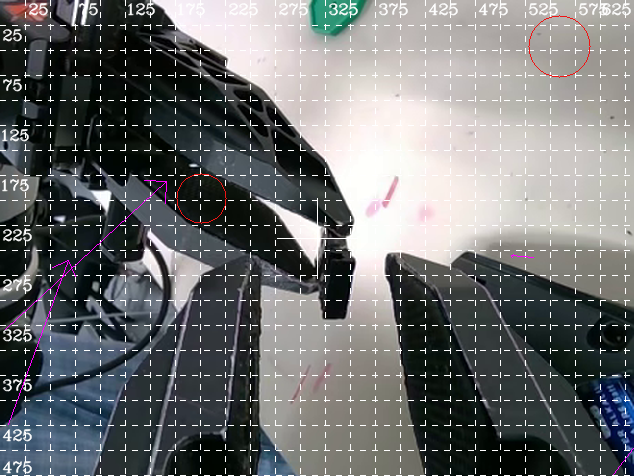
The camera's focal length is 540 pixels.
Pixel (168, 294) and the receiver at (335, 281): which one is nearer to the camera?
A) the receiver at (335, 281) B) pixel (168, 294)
A
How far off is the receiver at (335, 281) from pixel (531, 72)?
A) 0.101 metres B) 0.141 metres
B
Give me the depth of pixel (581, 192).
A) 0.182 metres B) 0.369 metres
A
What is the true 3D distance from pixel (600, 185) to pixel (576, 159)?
0.013 metres.
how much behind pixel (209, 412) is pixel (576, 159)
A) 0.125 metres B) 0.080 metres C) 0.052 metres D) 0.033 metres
A
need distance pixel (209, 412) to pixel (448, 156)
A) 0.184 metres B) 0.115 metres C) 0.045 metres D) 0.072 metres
A
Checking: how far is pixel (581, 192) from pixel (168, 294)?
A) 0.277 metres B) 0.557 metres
A
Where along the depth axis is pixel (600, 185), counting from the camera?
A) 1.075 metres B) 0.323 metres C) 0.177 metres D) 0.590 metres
C
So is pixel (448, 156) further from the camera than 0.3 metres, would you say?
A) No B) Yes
A
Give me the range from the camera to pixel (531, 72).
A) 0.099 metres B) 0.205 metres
B
